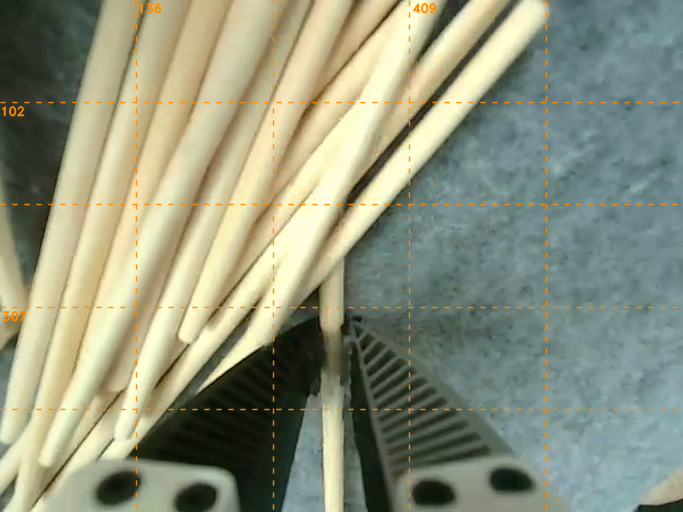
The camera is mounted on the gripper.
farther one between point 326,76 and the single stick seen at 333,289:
single stick seen at 333,289
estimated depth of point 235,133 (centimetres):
8.6
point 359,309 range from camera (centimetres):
11.5
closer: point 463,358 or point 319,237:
point 319,237
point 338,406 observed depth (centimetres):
12.7
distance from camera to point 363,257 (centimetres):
10.8
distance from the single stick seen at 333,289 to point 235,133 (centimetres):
4.2
